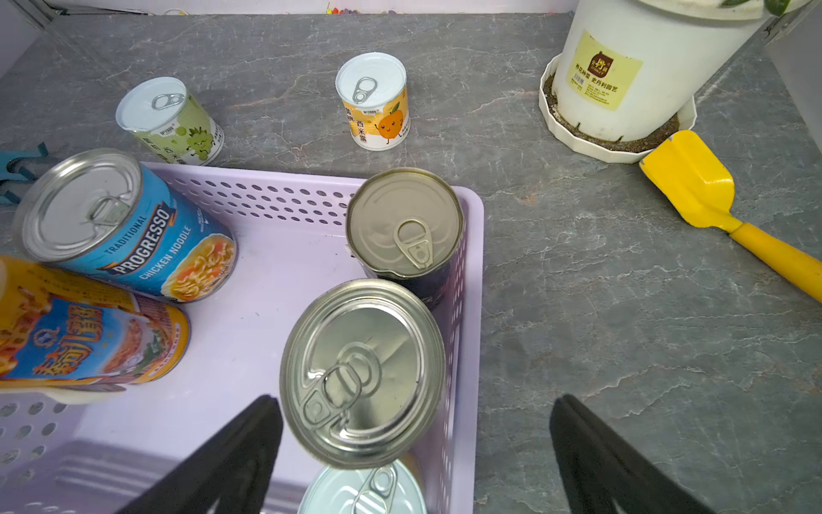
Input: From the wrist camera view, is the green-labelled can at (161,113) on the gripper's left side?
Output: Yes.
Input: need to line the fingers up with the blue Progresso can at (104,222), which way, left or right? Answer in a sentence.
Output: The lateral correction needed for the blue Progresso can at (104,222) is to the left.
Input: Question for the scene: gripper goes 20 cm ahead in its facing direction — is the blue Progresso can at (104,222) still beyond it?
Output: No.
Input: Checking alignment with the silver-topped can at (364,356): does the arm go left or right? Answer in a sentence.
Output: With the gripper as reference, the silver-topped can at (364,356) sits to the left.
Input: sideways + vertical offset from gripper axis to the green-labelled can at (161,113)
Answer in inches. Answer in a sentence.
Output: To center the green-labelled can at (161,113) on the tool axis, the gripper moves 11 in left and 3 in up.
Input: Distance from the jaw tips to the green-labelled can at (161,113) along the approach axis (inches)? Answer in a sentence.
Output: The axial distance from the jaws to the green-labelled can at (161,113) is 10 in.
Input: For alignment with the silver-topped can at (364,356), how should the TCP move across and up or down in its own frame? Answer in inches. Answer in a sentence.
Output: Aligning the claw with the silver-topped can at (364,356) in the gripper frame takes 1 in left and 1 in down.
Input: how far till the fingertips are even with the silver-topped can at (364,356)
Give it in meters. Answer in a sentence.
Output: The silver-topped can at (364,356) lies ahead of the gripper tips, along the gripper axis, by 0.05 m.
